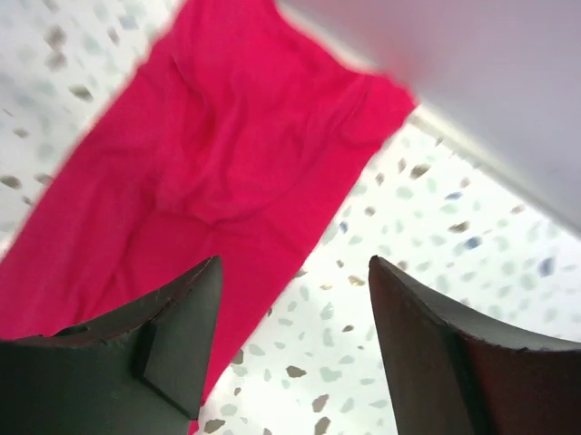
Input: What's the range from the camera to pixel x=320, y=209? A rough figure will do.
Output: approximately 357 mm
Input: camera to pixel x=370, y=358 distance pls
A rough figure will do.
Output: approximately 360 mm
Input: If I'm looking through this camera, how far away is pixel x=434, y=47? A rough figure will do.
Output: approximately 317 mm
